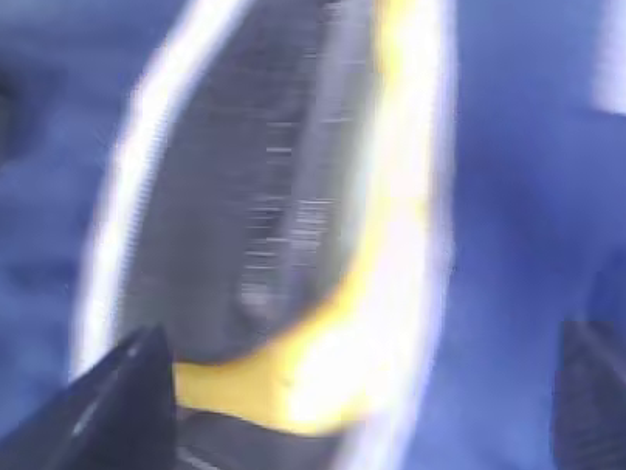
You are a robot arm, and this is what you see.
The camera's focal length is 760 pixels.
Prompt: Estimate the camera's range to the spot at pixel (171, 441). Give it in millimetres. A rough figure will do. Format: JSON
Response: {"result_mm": 120}

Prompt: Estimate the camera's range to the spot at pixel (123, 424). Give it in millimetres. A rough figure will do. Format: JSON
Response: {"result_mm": 99}

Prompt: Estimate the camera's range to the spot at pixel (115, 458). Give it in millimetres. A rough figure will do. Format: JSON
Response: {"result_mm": 97}

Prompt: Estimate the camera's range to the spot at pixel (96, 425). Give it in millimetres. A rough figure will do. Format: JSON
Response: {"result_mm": 92}

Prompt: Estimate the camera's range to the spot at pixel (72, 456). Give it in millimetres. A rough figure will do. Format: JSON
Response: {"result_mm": 85}

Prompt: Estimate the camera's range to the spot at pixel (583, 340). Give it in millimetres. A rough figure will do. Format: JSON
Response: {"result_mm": 107}

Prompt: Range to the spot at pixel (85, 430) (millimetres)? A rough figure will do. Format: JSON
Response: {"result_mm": 90}

